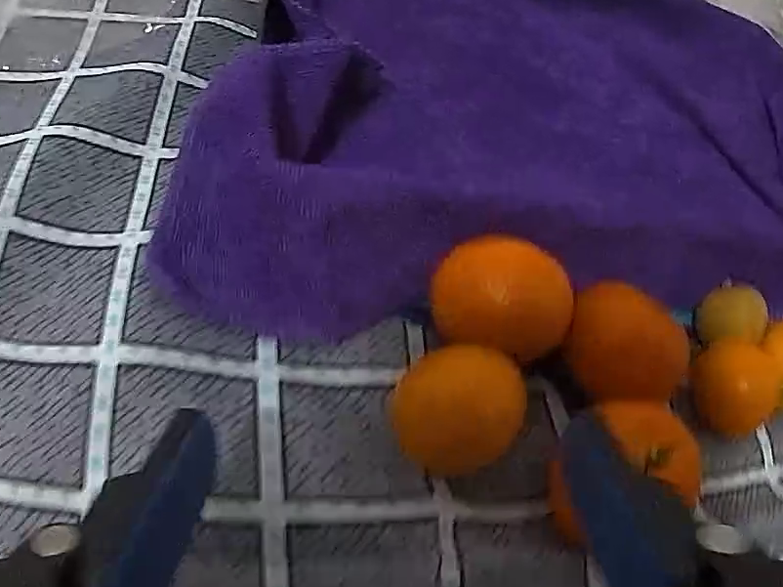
Could you tell me the width of the small orange fruit at pixel (456, 412) in cm? Digits only.

3

depth of the deep purple towel
[cm] Digits only.

25

Checking: how far is the small orange fruit at pixel (456, 412) from my camera right now in cm? Digits only.

13

